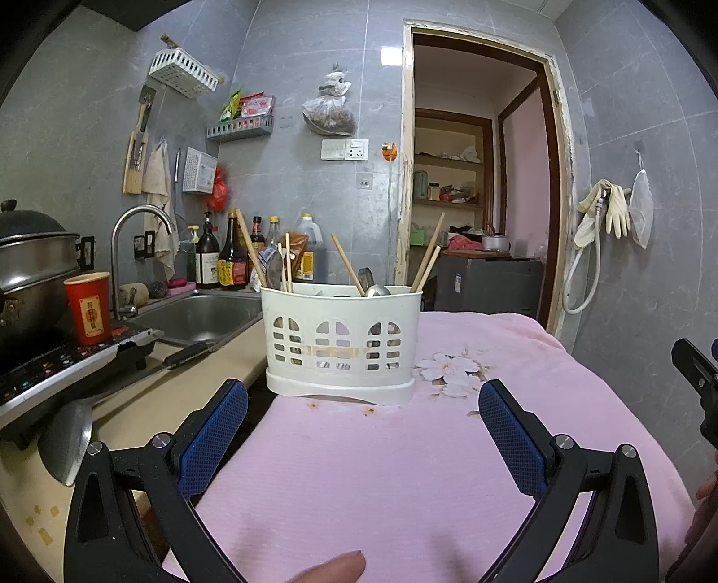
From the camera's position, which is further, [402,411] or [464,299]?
[464,299]

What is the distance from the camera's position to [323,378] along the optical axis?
30.0cm

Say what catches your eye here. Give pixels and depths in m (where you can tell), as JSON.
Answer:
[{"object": "ladle", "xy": [67, 444]}, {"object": "pink cloth", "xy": [404, 471], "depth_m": 0.199}]

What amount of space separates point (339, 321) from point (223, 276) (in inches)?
26.92

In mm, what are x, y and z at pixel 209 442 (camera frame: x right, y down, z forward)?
(-49, 46, 72)

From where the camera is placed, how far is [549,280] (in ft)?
3.377

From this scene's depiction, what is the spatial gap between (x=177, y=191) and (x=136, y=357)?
2.377 ft

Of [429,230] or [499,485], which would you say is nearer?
[499,485]

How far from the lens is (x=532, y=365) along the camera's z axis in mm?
394

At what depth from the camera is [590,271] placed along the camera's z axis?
2.839 feet

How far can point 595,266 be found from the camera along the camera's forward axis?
82.8 centimetres

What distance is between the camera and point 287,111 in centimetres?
86.8

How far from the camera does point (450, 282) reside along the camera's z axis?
1538 millimetres

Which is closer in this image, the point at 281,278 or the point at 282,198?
the point at 281,278

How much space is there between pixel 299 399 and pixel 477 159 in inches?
94.08

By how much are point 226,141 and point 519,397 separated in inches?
48.90

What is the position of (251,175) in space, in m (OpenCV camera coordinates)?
(-0.430, -0.499, 0.940)

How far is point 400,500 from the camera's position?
0.167m
